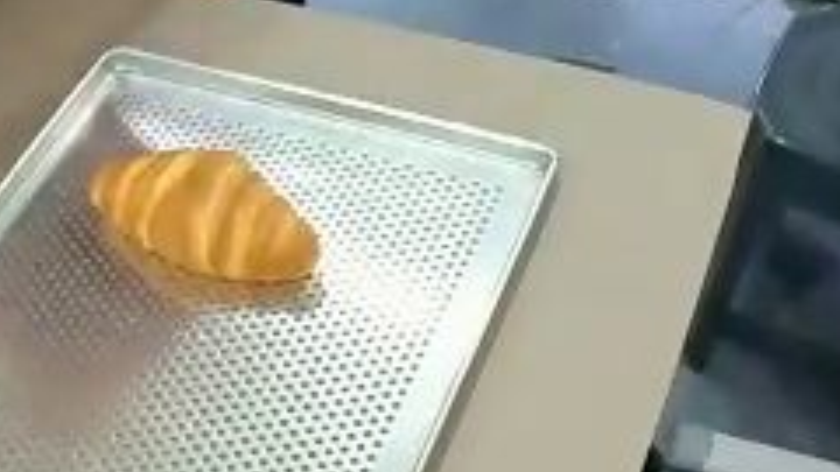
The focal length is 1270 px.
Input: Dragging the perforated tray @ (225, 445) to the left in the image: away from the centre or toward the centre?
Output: away from the centre
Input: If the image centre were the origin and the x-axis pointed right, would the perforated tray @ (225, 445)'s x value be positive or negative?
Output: negative
